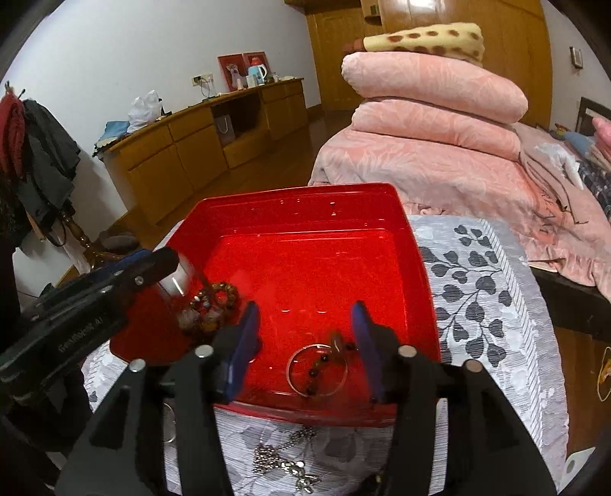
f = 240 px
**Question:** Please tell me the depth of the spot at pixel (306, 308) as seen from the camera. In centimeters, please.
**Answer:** approx. 22.6 cm

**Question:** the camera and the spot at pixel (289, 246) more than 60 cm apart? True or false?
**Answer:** false

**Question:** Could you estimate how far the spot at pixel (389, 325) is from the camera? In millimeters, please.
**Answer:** approx. 197 mm

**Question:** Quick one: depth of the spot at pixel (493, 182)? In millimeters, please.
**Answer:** approx. 464 mm

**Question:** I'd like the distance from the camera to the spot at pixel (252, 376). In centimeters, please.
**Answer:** approx. 17.8 cm

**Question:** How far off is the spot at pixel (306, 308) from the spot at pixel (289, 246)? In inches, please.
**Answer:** approx. 3.8 in

